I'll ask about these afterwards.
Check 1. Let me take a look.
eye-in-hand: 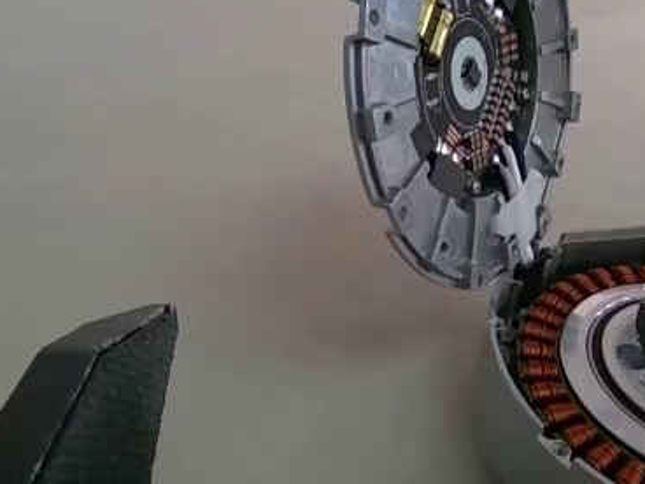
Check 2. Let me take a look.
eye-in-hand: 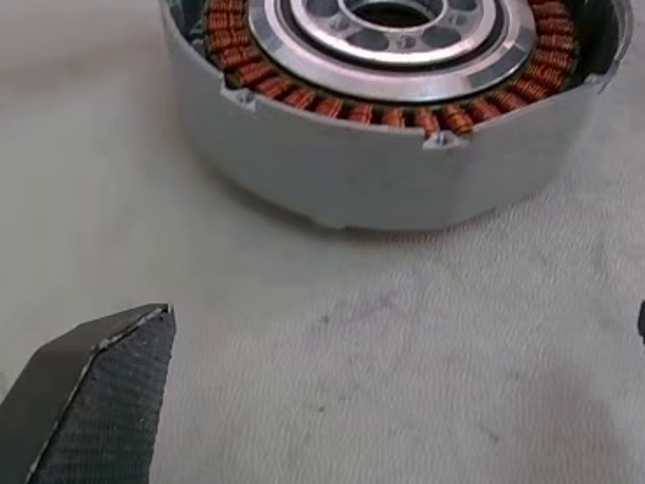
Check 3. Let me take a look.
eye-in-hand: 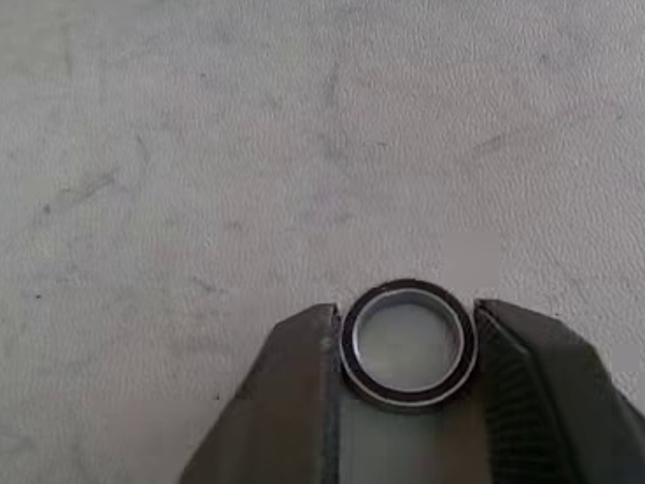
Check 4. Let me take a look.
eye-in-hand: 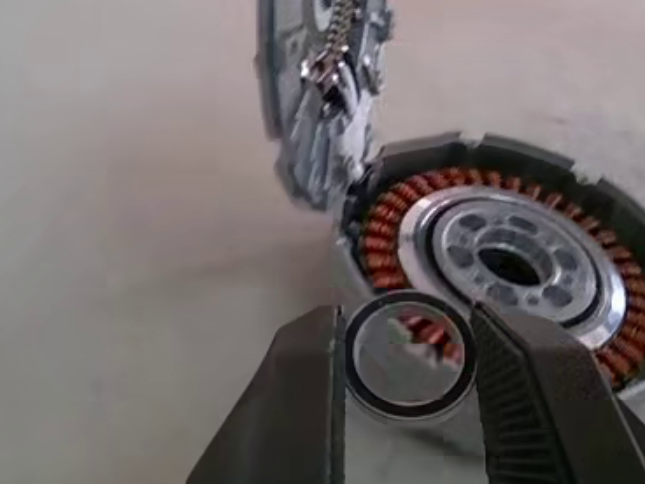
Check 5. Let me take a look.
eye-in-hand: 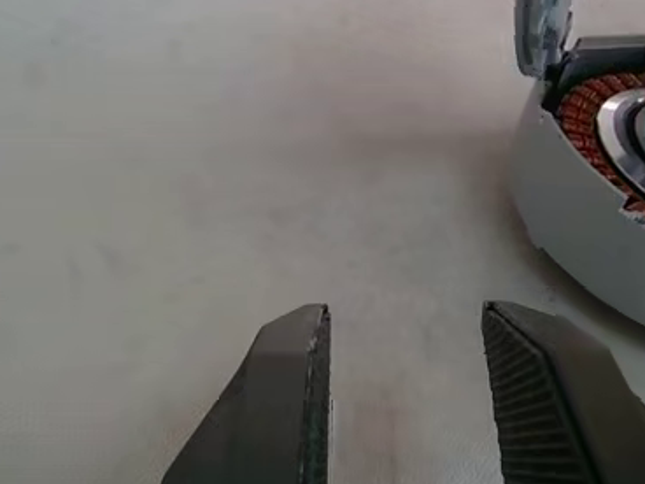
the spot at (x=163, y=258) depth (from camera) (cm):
14.1
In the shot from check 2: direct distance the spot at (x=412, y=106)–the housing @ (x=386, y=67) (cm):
1.0
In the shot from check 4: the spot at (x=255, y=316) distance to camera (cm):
17.4
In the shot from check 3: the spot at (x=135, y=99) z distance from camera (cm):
13.2
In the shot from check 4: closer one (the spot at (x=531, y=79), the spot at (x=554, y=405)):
spot at (x=554, y=405)
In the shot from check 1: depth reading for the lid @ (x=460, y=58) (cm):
15.5
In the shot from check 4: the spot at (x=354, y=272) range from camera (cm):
15.9
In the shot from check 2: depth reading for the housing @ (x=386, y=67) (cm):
13.2
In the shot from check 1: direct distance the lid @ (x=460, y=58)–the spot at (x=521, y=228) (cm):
4.2
